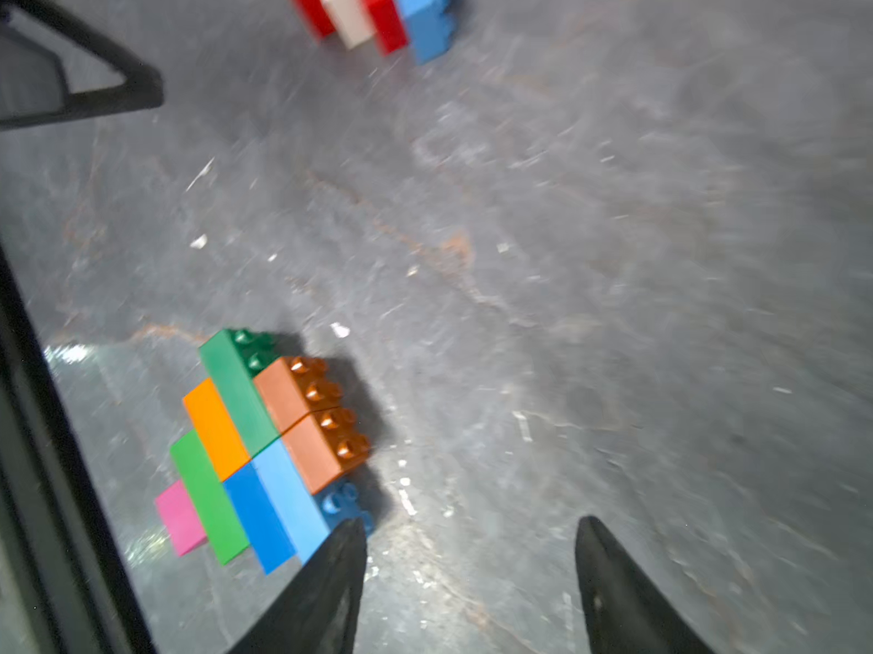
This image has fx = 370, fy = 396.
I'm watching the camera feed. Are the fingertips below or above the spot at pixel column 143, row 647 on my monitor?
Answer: The fingertips appear above the spot at pixel column 143, row 647 in the camera image.
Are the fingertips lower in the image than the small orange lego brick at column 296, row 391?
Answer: Yep.
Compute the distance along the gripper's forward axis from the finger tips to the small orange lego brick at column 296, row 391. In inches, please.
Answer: Roughly 4 inches ahead of the tips.
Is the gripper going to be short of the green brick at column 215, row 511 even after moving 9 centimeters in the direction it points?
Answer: nope
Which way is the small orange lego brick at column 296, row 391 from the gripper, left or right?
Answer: It's left for the small orange lego brick at column 296, row 391.
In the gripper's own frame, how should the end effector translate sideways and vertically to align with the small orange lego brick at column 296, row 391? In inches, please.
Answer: Aligning the claw with the small orange lego brick at column 296, row 391 in the end effector's frame takes 3 inches to the left and 1 inch down.
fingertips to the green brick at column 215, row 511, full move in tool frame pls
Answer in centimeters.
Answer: Using the gripper's own axes, the move from the fingertips to the green brick at column 215, row 511 is 13 centimeters to the left, 8 centimeters down and 7 centimeters forward.
